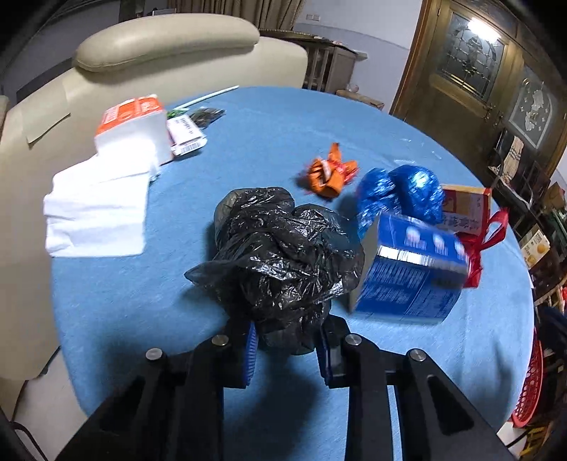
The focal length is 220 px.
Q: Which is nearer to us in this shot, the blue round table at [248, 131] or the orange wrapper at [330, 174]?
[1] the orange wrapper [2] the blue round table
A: 1
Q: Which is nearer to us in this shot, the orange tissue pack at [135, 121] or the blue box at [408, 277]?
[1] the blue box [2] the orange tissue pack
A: 1
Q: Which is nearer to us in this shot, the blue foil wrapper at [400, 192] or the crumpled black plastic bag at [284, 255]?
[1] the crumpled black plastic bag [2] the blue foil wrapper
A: 1
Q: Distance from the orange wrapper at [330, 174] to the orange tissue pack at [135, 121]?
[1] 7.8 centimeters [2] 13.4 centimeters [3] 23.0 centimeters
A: 3
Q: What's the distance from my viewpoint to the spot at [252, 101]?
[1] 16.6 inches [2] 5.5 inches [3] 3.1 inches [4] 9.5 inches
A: 1
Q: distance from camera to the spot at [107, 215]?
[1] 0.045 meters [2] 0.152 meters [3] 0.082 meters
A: 2
